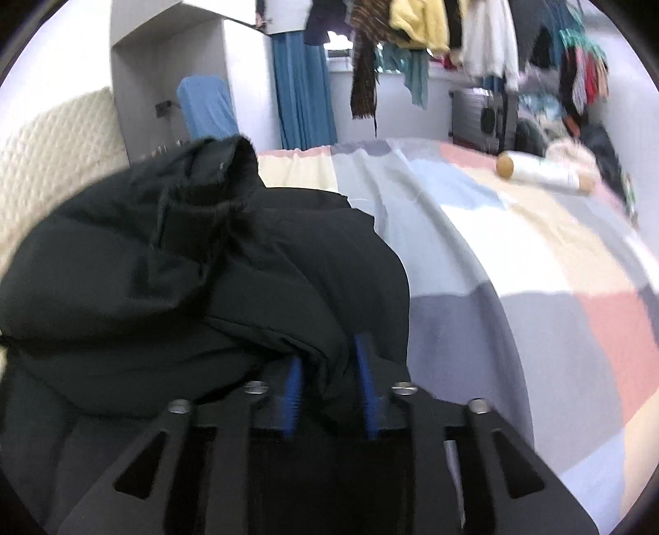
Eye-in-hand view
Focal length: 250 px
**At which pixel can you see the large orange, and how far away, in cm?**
I'd need a view that shows the large orange, and this one doesn't.

**Give a pixel on the blue curtain, and its distance along the optical axis in cm.**
<303, 91>, 146.1 centimeters

**Checking: how far is the surface at <199, 306> from the suitcase at <478, 111>?**
178.4 centimeters.

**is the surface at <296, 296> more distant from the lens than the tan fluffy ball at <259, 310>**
I can't answer that: there isn't a tan fluffy ball in the photo.

